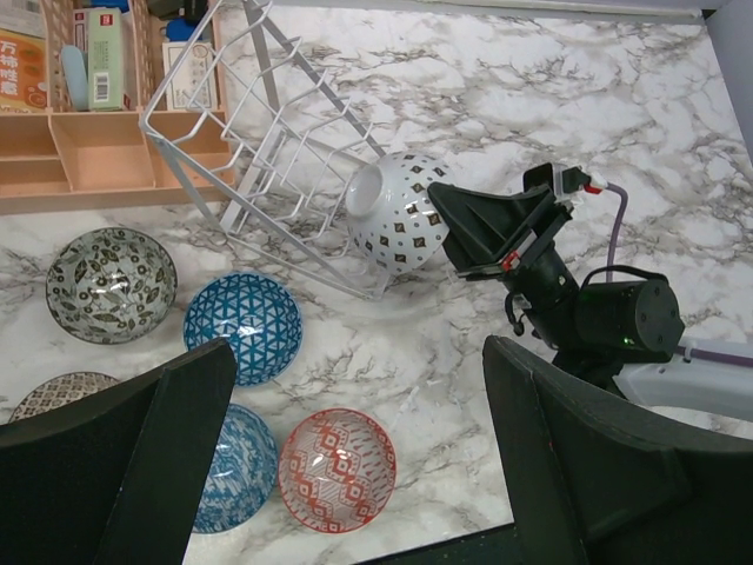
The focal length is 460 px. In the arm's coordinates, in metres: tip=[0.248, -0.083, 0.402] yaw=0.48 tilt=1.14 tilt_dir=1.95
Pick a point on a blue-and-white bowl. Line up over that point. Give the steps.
Blue-and-white bowl: pixel (247, 308)
Going straight down, the gripper lands at: (297, 390)
Error right in the picture ≈ -0.059 m
Error up in the picture ≈ 0.086 m
Picture right, in the arm's axes = (cos(yaw), sin(yaw)) = (cos(0.48), sin(0.48)) = (0.887, 0.462)
Picture up, in the arm's axes = (-sin(yaw), cos(yaw)) = (-0.462, 0.887)
Move = error right × picture right + error up × picture up = -0.059 × (0.887, 0.462) + 0.086 × (-0.462, 0.887) = (-0.092, 0.049) m
Goal = tip + move = (0.248, -0.083) + (-0.092, 0.049) = (0.156, -0.034) m
Length of the move = √((-0.092)² + 0.049²) = 0.104 m
Lined up before moving (within 0.02 m)? 0.104 ≥ 0.02, so no
